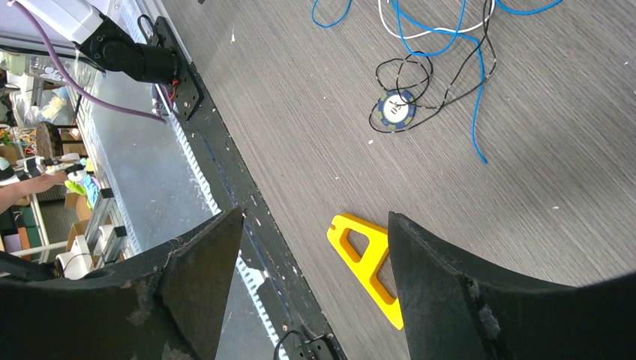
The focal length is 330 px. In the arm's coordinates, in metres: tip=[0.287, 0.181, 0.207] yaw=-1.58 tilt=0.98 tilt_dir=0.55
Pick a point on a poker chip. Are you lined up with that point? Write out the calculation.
Poker chip: pixel (396, 110)
Spot straight below the gripper: (446, 182)
Error right in the picture ≈ -0.050 m
Error up in the picture ≈ 0.069 m
Picture right, in the arm's axes = (cos(yaw), sin(yaw)) = (cos(-1.58), sin(-1.58)) = (-0.009, -1.000)
Picture up, in the arm's axes = (-sin(yaw), cos(yaw)) = (1.000, -0.009)
Move = error right · picture right + error up · picture up = -0.050 · (-0.009, -1.000) + 0.069 · (1.000, -0.009) = (0.069, 0.049) m
Target = tip + move = (0.287, 0.181) + (0.069, 0.049) = (0.356, 0.230) m
Distance to move = √(0.069² + 0.049²) = 0.085 m
Lined up (within 0.02 m)? 0.085 ≥ 0.02, so no
